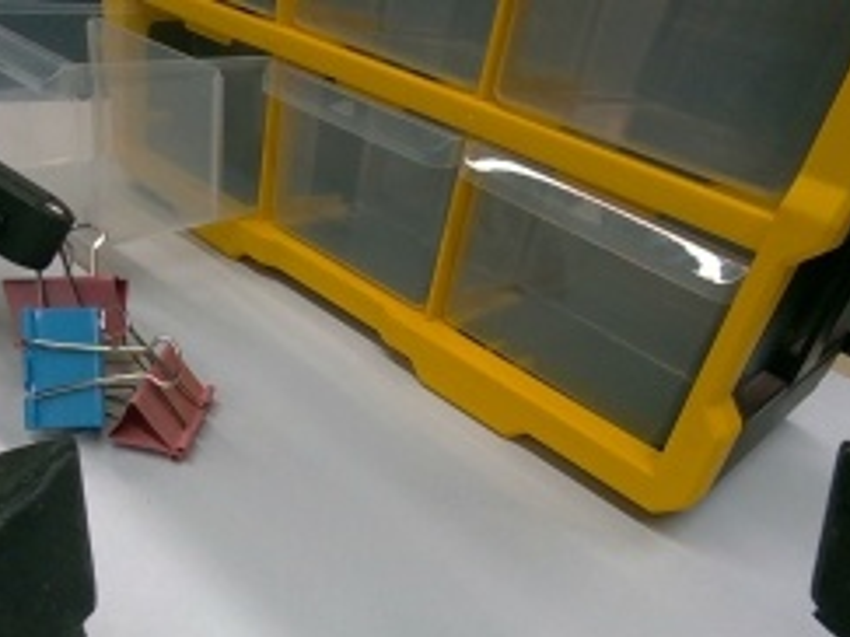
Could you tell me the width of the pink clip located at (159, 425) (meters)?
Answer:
I'd estimate 0.027 meters.
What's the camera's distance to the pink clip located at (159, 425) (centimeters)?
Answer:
It's 26.8 centimeters away.
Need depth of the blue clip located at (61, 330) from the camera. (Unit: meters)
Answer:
The blue clip located at (61, 330) sits about 0.261 meters away.
